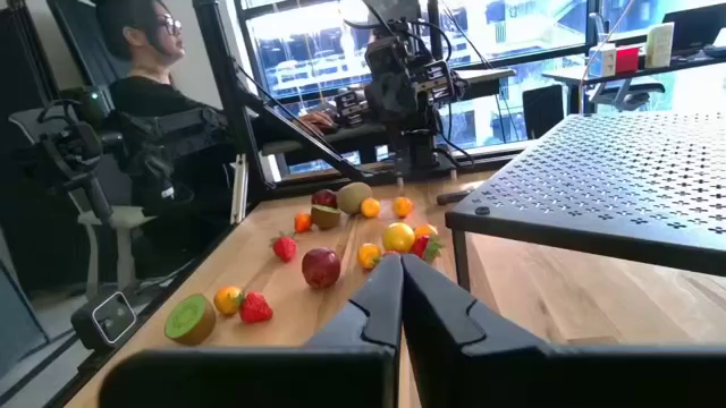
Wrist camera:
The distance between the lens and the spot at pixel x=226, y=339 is 0.383 m.
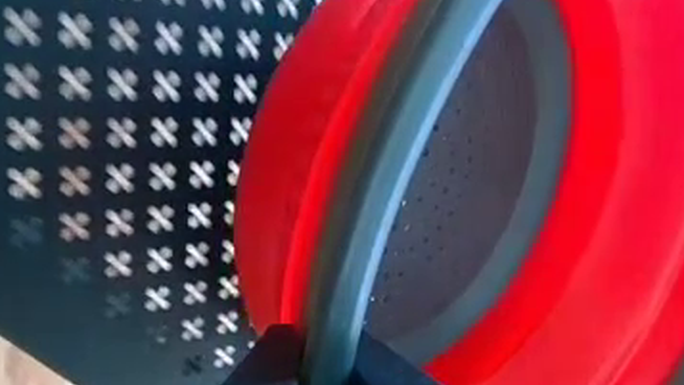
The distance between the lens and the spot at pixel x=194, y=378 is 0.177 m.
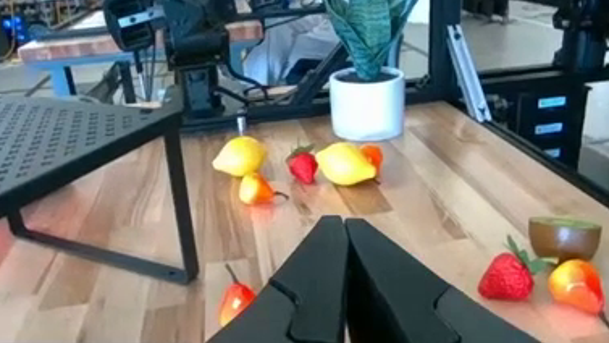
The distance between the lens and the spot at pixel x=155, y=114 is 0.367 m.
